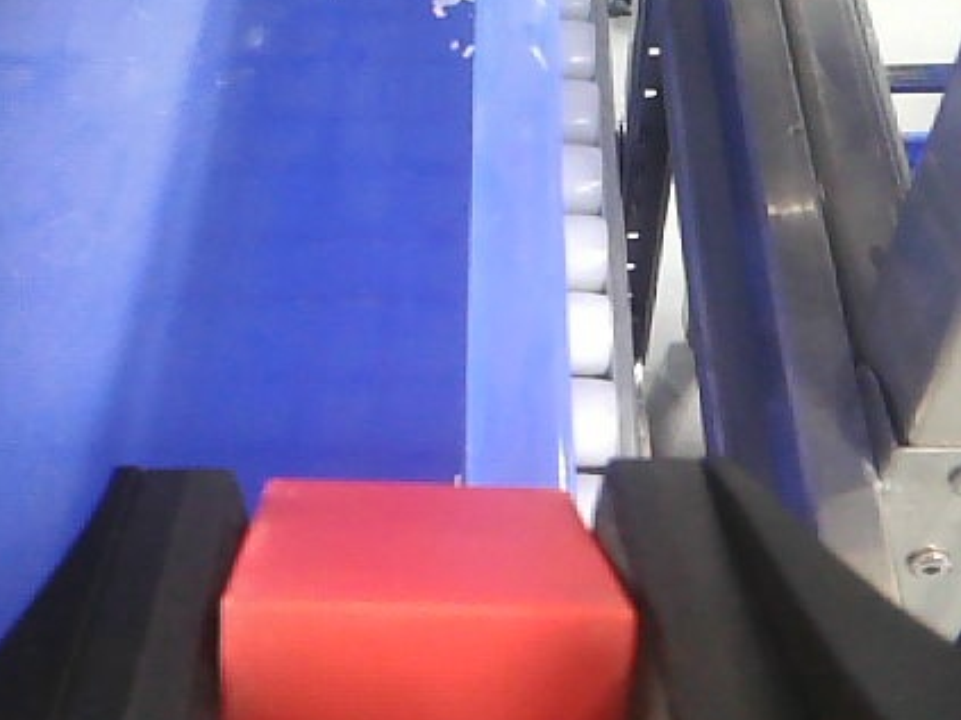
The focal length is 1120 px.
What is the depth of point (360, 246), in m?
0.43
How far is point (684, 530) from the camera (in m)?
0.10
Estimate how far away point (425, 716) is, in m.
0.09
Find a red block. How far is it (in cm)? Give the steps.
Position in the image: (423, 641)
Edge pixels: (219, 649), (634, 649)
Apparent size = 634 - 219 = 415 px
Actual size ≈ 3.5 cm
Distance = focal length * actual size / apparent size = 1120 * 3.5 / 415 = 9.4 cm
